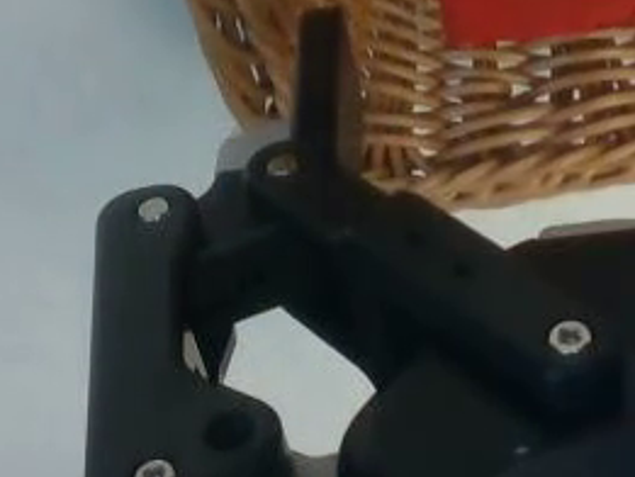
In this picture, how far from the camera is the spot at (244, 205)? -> 179 millimetres
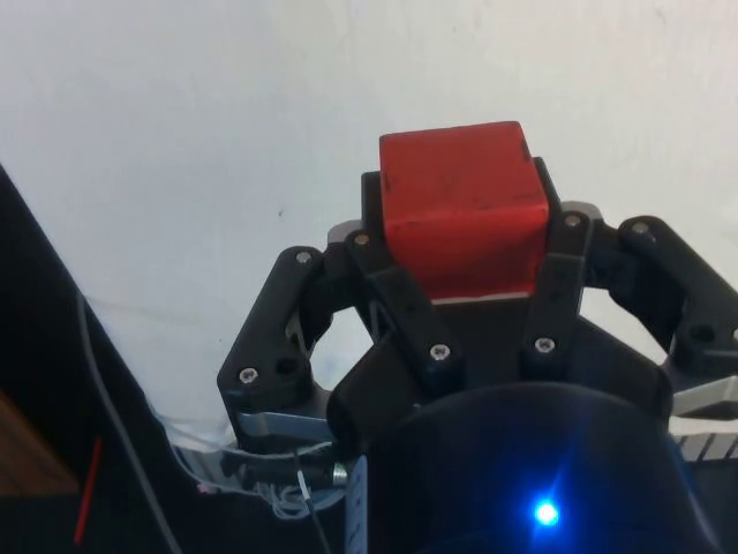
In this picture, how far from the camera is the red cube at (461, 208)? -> 178 millimetres
